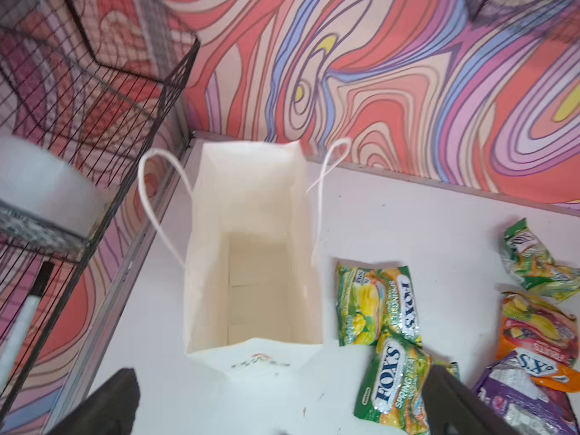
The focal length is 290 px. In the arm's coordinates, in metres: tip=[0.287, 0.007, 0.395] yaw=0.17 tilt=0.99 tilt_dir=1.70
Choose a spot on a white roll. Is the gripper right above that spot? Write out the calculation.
White roll: pixel (26, 179)
Spot straight below the gripper: (254, 397)
Gap right in the picture ≈ -0.171 m
Gap up in the picture ≈ 0.124 m
Picture right, in the arm's axes = (cos(yaw), sin(yaw)) = (cos(0.17), sin(0.17)) = (0.986, 0.169)
Picture up, in the arm's axes = (-sin(yaw), cos(yaw)) = (-0.169, 0.986)
Move = gap right · picture right + gap up · picture up = -0.171 · (0.986, 0.169) + 0.124 · (-0.169, 0.986) = (-0.190, 0.093) m
Target = tip + move = (0.287, 0.007) + (-0.190, 0.093) = (0.097, 0.100) m
Length of the move = √((-0.190)² + 0.093²) = 0.212 m
Lined up (within 0.02 m)? 0.212 ≥ 0.02, so no
